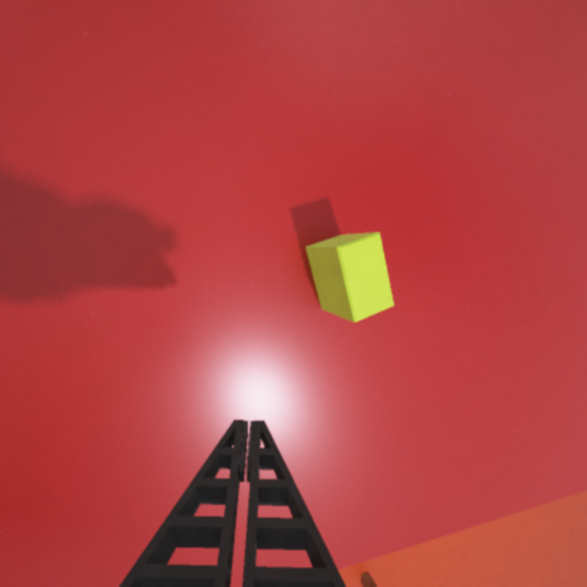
The block, left or right of the fingertips, and how much? (Unit: millimeters) Just the number. Use signs: + is right.
+62
Are my fingertips within 65 mm of point (45, 434)?
no
Give the fingertip-relative position of point (313, 287), gripper frame. (Unit: millimeters) Just the number. Use signs: + is right and down and forward.
[+43, -8, +127]
Estimate the vertical offset, in the gripper's frame, from the end-effector axis to the block. (Unit: millimeters) Just the number. Use signs: + is down.
-36
From the jaws, how far left or right is point (100, 412)? (Unit: millimeters) Just the number. Count right as positive.
-107
